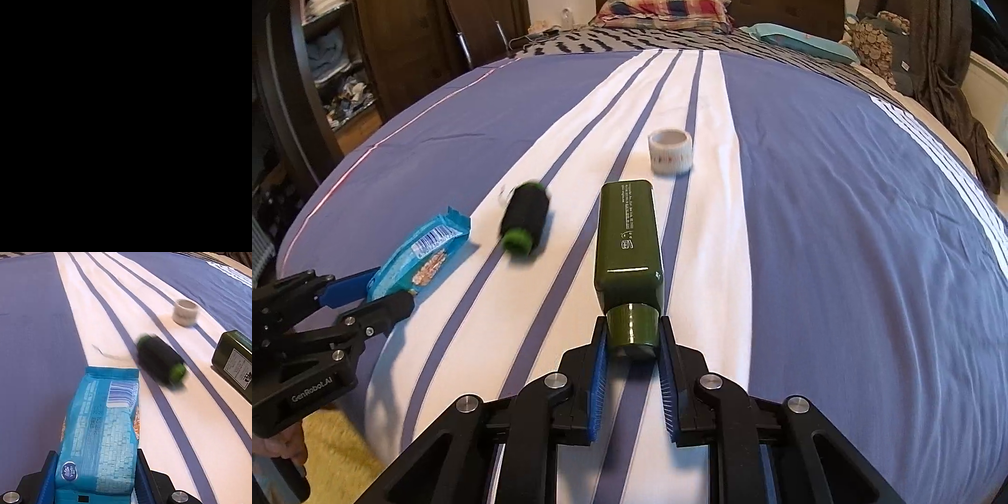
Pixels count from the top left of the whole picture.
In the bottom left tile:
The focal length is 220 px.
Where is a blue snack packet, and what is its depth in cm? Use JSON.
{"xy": [101, 428], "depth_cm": 11.6}
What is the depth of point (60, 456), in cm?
11.0
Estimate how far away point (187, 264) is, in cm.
55.2
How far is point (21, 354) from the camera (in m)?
0.198
